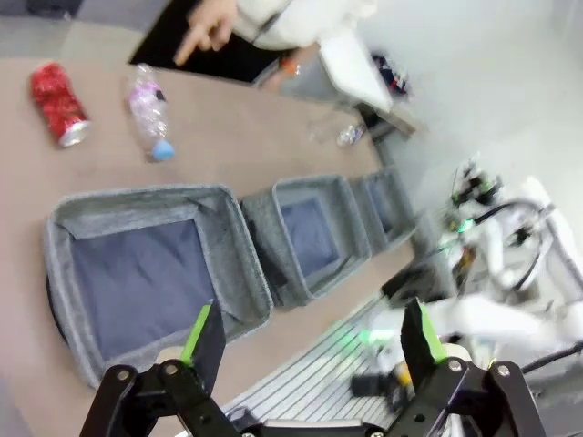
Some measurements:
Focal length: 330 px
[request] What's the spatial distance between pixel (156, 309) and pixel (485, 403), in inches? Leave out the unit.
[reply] 16.8
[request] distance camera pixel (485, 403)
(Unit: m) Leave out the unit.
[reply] 0.083
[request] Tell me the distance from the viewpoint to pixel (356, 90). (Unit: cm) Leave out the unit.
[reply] 132.9
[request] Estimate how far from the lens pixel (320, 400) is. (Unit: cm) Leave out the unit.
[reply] 79.0
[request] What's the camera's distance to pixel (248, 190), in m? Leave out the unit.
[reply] 0.639
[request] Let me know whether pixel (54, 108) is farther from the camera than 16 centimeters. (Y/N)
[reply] Y
